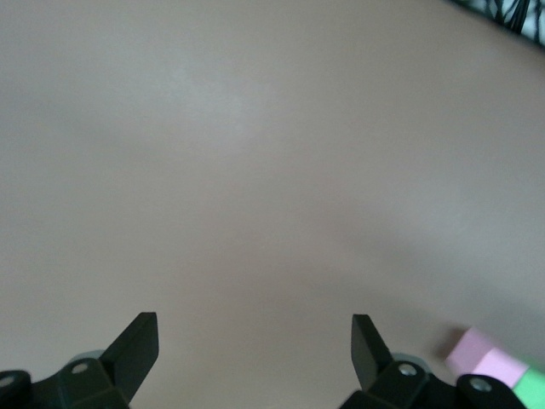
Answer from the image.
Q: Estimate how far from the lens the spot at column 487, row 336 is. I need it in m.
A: About 0.535 metres.
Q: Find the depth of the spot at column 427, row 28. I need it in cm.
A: Maybe 47.2 centimetres.
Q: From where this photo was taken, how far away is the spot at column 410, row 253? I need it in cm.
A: Close to 52.2 centimetres.
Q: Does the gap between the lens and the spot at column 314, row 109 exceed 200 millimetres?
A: Yes
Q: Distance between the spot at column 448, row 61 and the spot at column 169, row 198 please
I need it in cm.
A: It comes to 47.0 centimetres.
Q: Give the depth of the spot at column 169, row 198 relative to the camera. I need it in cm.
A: The camera is 53.2 centimetres from the spot at column 169, row 198.
